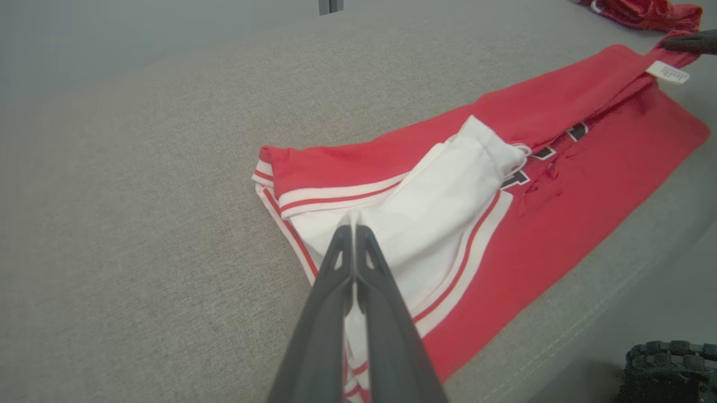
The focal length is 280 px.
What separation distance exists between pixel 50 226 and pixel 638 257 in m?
0.457

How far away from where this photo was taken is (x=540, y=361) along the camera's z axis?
6.95 inches

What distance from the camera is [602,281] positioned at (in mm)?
200

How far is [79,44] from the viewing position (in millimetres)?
476

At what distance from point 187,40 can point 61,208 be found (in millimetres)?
503

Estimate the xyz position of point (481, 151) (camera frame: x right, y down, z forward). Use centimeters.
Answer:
(6.7, -2.3, 14.8)

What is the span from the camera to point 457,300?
17.2 cm

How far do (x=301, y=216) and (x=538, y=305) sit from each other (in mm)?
173

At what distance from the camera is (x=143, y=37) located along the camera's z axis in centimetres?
52.2

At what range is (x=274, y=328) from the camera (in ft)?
0.551

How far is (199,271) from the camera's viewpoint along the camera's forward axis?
18.2 cm

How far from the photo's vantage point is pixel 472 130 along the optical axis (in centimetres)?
15.4

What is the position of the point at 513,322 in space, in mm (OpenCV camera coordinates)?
(106, 86, 185)

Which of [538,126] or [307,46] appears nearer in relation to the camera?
[538,126]

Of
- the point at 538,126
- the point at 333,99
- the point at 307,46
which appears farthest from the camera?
the point at 307,46

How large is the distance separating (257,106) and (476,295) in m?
0.245

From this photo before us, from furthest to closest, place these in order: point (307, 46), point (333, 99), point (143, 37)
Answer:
point (143, 37) → point (307, 46) → point (333, 99)

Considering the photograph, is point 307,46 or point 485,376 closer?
point 485,376

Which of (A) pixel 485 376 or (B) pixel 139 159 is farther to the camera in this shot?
(B) pixel 139 159

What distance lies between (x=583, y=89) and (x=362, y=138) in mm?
231

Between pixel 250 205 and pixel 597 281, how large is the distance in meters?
0.264

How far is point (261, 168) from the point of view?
0.675ft

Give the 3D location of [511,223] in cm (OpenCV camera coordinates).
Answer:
(11.1, 2.0, 19.8)
